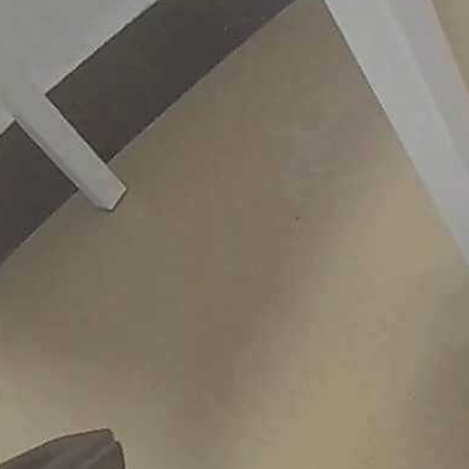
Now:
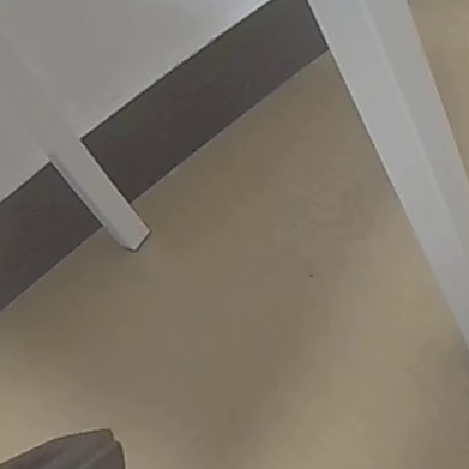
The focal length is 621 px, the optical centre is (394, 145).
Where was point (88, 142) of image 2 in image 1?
[54, 97]
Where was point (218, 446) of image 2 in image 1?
[200, 414]
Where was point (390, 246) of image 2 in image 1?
[384, 179]
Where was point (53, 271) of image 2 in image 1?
[29, 241]
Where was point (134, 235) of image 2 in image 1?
[111, 195]
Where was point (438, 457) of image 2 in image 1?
[447, 412]
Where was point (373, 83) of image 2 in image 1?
out of view
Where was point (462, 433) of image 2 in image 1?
out of view
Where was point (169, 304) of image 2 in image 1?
[147, 262]
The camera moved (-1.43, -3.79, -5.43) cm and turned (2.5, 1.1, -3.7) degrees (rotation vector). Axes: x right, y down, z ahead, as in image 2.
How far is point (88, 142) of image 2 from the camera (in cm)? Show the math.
Match in image 1: (54, 97)
Lens distortion: too large to triangulate
Estimated depth ≈ 57.0 cm
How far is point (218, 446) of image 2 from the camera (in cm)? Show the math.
Match in image 1: (200, 414)
Lens distortion: too large to triangulate
Estimated depth ≈ 39.4 cm
